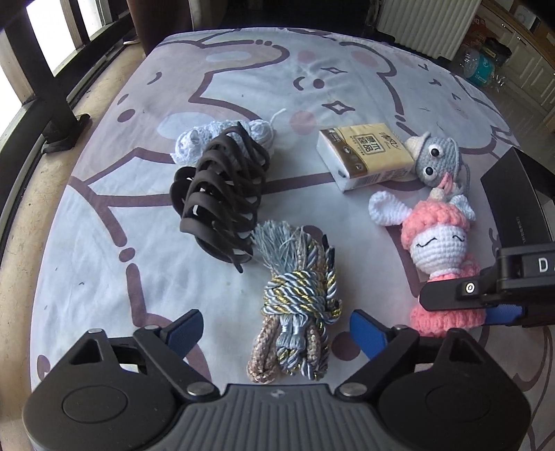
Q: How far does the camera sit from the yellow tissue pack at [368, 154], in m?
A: roughly 0.193 metres
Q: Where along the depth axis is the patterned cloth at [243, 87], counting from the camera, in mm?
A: roughly 258 millimetres
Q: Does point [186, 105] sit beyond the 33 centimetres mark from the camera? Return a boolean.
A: false
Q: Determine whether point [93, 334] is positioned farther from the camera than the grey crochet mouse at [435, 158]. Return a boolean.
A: false
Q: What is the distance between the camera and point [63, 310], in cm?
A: roughly 16.1 centimetres
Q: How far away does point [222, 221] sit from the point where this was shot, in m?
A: roughly 0.139 metres
